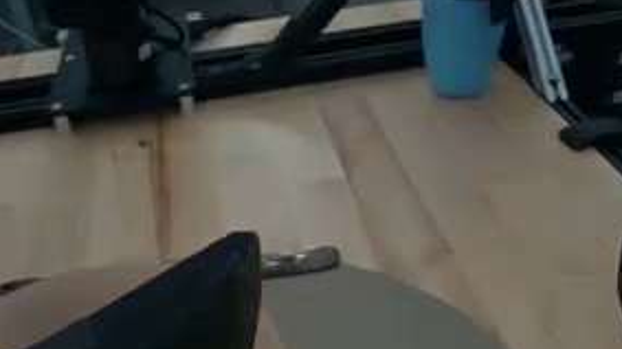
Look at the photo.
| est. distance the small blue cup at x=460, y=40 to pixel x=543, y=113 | 9.5 centimetres |
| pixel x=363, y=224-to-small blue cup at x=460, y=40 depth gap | 10.9 centimetres |
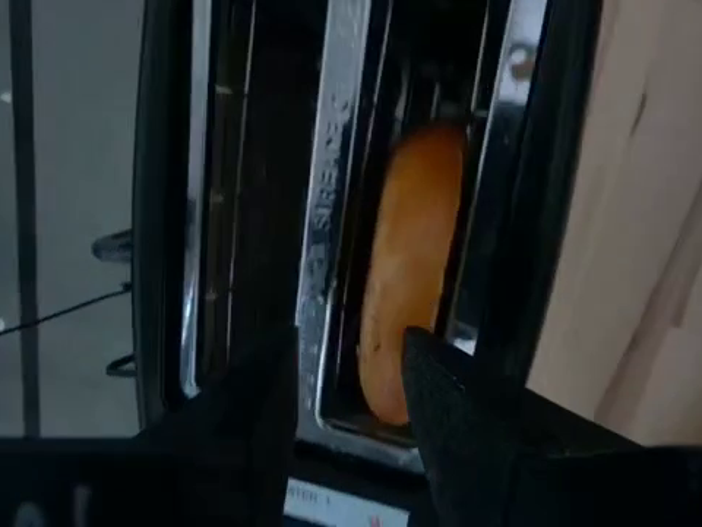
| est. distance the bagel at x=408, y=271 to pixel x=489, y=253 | 2.0 centimetres |
